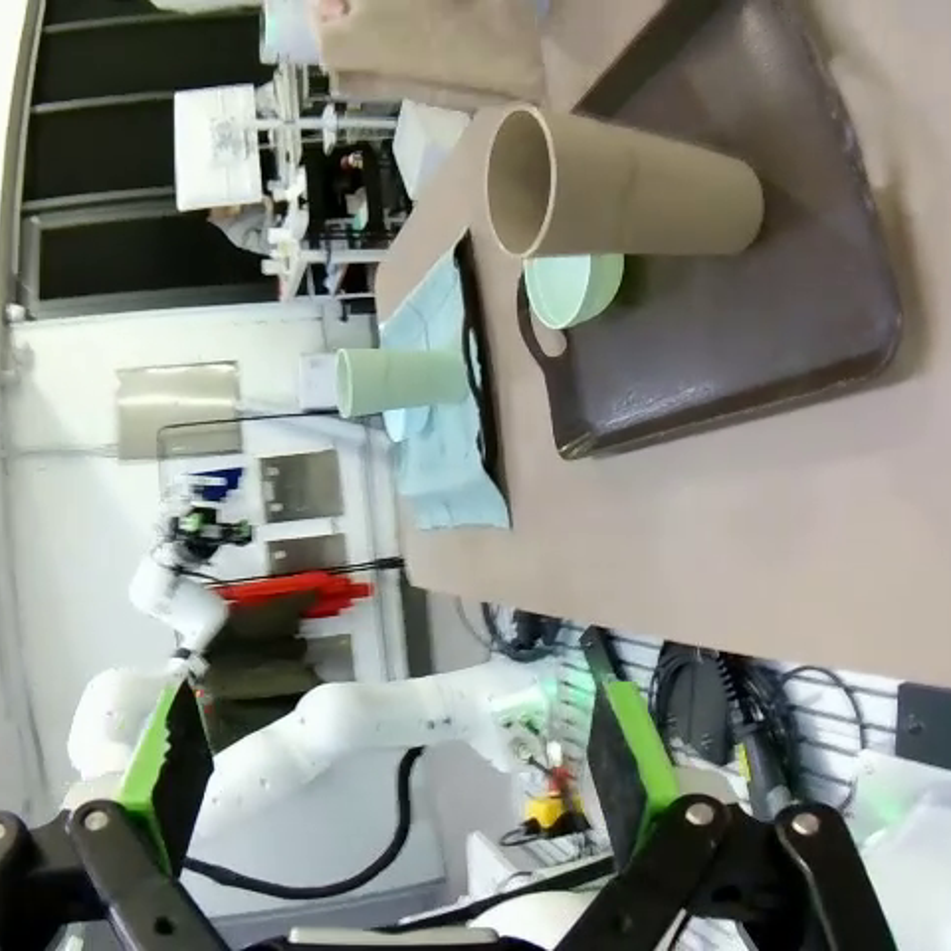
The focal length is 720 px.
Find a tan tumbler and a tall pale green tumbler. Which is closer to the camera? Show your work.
Tan tumbler: at (573, 187), depth ~ 33.0 cm
Tall pale green tumbler: at (375, 381), depth ~ 85.6 cm
Depths: 33.0 < 85.6
Answer: tan tumbler
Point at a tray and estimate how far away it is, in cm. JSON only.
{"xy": [706, 341], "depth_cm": 46.0}
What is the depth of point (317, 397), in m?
4.419
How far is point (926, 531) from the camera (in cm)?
30.1
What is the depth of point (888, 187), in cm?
28.7
